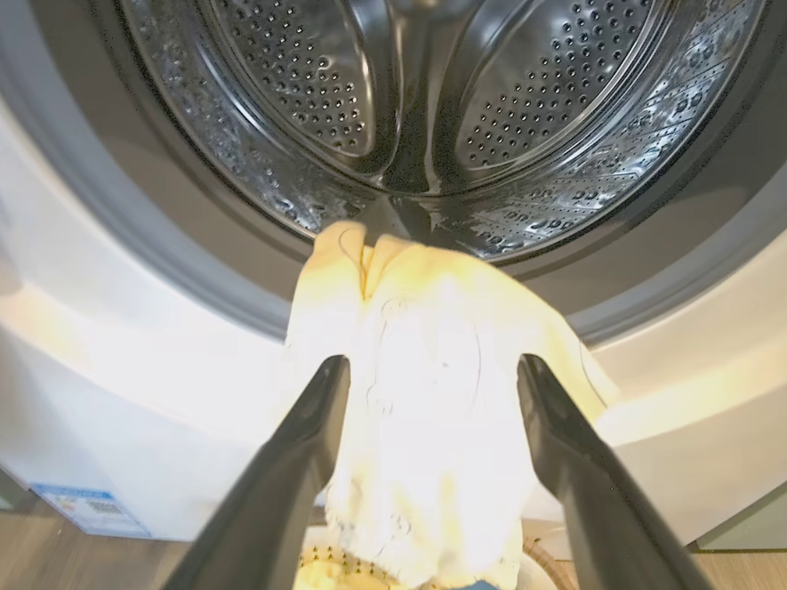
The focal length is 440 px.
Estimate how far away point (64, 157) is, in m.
0.164
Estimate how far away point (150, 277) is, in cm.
20.6
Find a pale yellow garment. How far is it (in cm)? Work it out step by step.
Position in the image: (406, 306)
Edge pixels: (344, 547), (492, 267)
Apparent size = sqrt((492 - 344)**2 + (547 - 267)**2) = 317 px
True size ~ 16.8 cm
Distance = focal length * true size / apparent size = 440 * 16.8 / 317 = 23.3 cm
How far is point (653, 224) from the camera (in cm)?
22.2
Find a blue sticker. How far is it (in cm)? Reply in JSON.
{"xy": [91, 506], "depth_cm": 37.6}
